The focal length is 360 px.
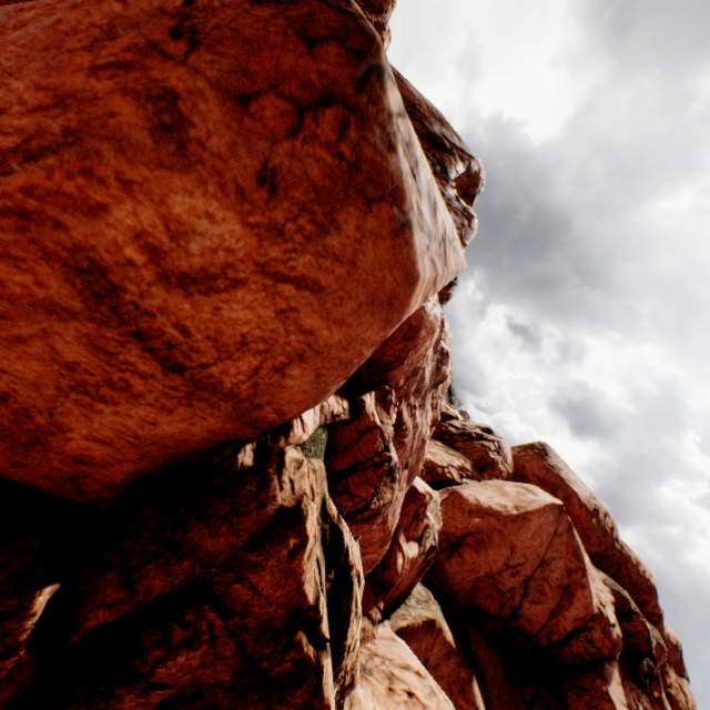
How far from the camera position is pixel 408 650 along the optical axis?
16234 millimetres

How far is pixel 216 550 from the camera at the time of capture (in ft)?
9.07

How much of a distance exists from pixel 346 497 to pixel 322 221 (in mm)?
4111

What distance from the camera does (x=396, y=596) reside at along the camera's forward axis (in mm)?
19219

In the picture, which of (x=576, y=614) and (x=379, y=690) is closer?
(x=379, y=690)

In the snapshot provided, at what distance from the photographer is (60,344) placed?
2164mm

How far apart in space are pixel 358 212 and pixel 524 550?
32.6 metres

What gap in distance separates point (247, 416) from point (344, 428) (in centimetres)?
261

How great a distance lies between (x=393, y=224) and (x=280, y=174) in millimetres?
874

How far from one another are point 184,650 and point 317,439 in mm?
2425

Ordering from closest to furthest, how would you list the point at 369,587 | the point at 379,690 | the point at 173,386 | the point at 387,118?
the point at 387,118
the point at 173,386
the point at 379,690
the point at 369,587

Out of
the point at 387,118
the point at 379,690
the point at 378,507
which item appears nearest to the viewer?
the point at 387,118

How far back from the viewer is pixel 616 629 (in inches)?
1194

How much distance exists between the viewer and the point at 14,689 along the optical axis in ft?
6.64

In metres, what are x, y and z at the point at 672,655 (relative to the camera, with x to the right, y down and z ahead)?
(36.85, 34.79, 41.16)

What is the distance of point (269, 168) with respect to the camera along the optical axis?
2023 mm

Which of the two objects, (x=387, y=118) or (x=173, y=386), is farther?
(x=173, y=386)

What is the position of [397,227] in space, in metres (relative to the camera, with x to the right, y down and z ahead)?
(0.31, -0.93, 2.59)

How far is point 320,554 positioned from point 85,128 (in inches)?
158

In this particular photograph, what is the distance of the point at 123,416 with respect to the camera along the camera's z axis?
2.43m

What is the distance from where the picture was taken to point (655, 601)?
127 ft

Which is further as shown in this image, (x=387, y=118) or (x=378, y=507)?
(x=378, y=507)

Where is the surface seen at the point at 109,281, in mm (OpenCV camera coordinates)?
(-1445, -434, 2088)
